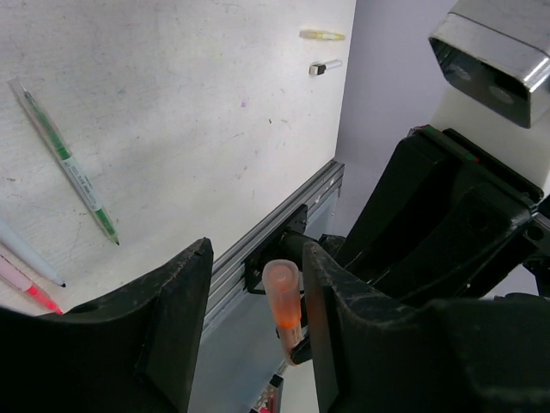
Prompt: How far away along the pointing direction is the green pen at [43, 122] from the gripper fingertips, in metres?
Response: 0.090 m

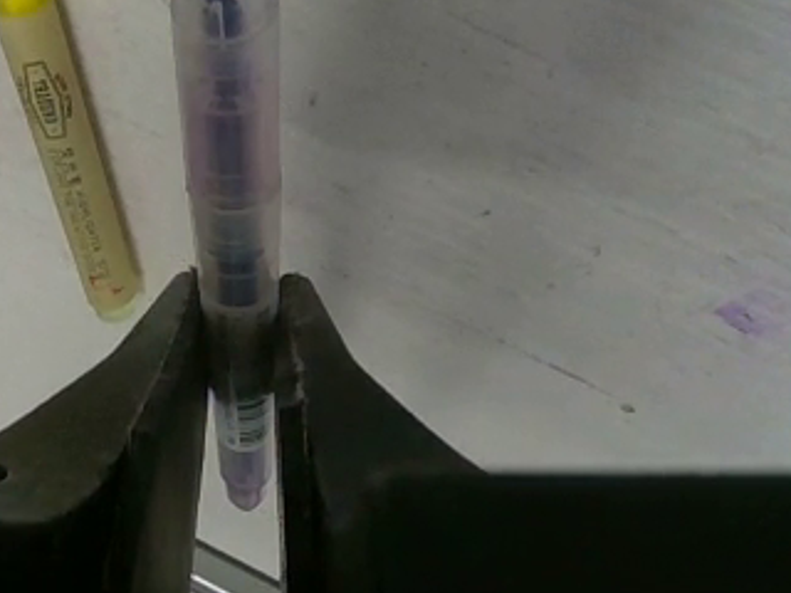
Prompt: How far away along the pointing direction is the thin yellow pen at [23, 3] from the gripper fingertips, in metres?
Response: 0.045 m

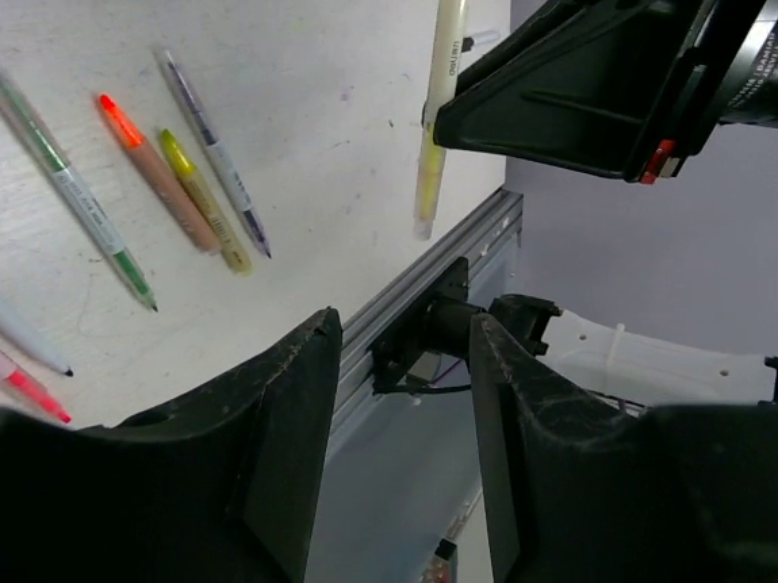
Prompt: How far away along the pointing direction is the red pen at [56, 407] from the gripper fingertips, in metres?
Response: 0.024 m

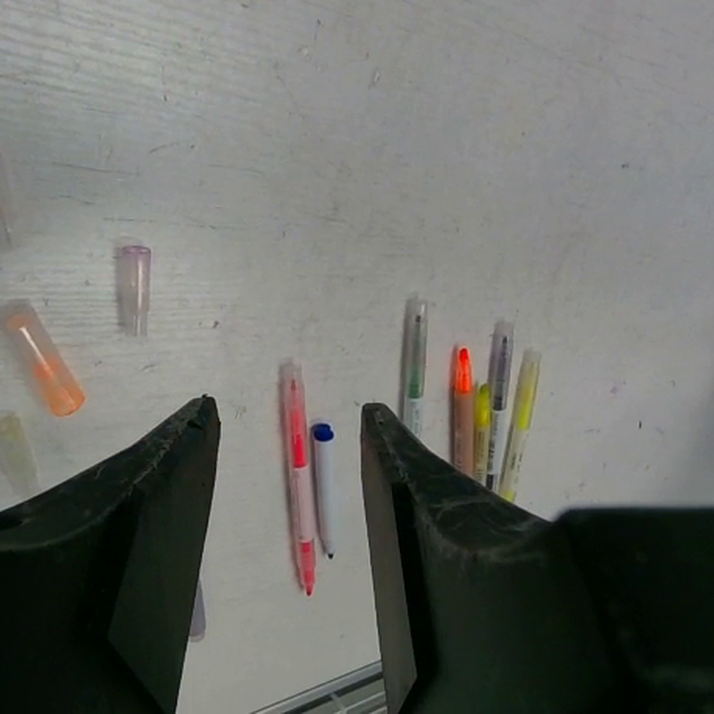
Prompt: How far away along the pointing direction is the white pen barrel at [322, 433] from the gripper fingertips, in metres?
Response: 0.074 m

